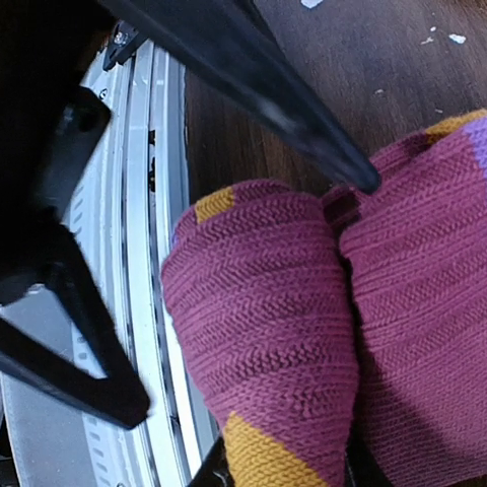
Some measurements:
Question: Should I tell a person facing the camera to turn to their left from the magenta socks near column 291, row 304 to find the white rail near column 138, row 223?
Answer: No

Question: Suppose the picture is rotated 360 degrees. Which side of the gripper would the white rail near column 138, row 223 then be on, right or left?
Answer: Left

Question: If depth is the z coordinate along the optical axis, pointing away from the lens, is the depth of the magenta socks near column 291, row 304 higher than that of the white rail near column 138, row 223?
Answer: No

